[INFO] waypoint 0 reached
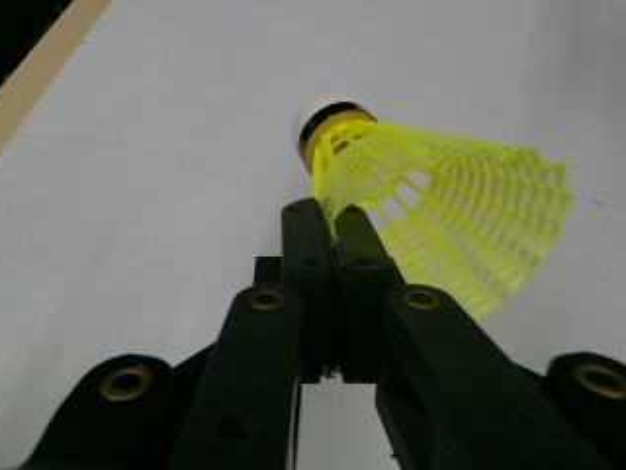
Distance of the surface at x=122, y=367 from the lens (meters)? Maybe 0.060 m.
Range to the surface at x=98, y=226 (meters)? Estimated at 0.253 m.
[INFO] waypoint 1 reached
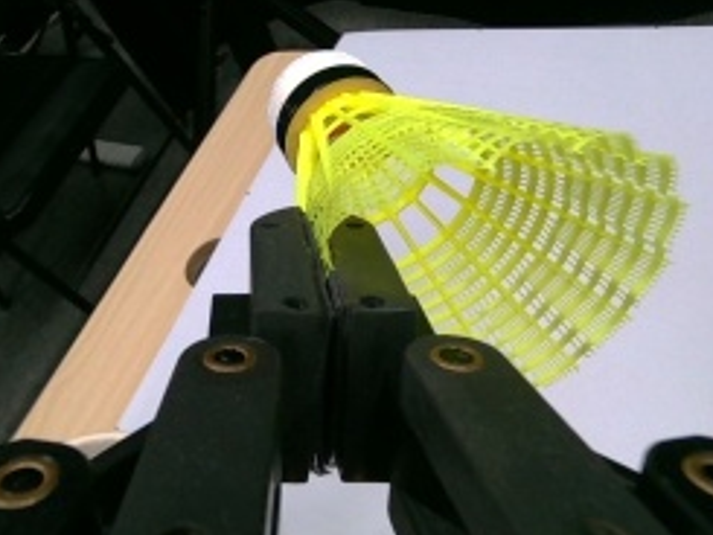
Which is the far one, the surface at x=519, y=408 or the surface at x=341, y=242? The surface at x=341, y=242 is the more distant one.
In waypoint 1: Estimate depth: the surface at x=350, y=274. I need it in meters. I'd estimate 0.093 m.
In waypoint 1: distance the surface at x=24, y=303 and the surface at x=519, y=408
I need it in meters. It comes to 1.578 m.
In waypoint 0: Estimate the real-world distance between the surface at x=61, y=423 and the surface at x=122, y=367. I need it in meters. Looks like 0.011 m.
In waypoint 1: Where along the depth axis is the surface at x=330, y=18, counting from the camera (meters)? Roughly 1.532 m.
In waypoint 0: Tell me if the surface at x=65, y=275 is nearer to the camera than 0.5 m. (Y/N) Y
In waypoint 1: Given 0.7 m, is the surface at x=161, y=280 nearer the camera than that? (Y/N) Y
